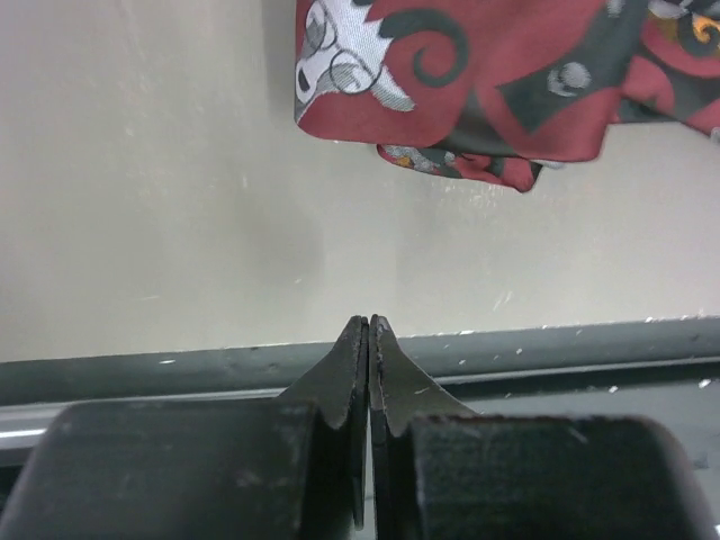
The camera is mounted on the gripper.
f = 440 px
real distance the spot at pixel (683, 214) to the spot at pixel (221, 479) - 9.0 inches
real distance the spot at pixel (603, 264) to the spot at pixel (181, 164) - 7.4 inches
real distance the spot at pixel (550, 225) to the spot at pixel (573, 199) - 0.6 inches
depth to the spot at pixel (221, 479) - 1.2 inches
nearer item, the spot at pixel (603, 264) vs the spot at pixel (181, 164) - the spot at pixel (181, 164)
range to the spot at pixel (88, 341) - 7.6 inches
the spot at pixel (683, 214) depth - 7.7 inches
